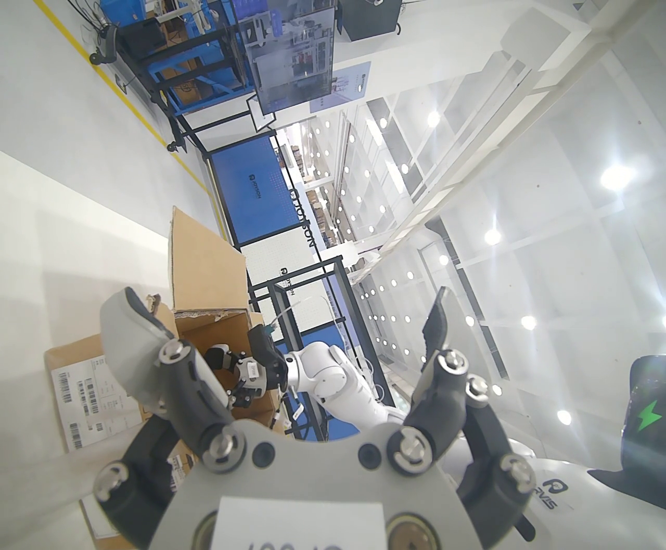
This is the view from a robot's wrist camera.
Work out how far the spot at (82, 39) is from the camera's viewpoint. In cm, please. about 146.3 centimetres
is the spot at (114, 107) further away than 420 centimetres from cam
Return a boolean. false
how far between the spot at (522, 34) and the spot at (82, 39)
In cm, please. about 499.4 centimetres
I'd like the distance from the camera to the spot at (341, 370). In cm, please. about 50.3 centimetres
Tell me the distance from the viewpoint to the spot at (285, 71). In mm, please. about 2295 millimetres
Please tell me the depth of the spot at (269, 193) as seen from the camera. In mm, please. about 3558 millimetres
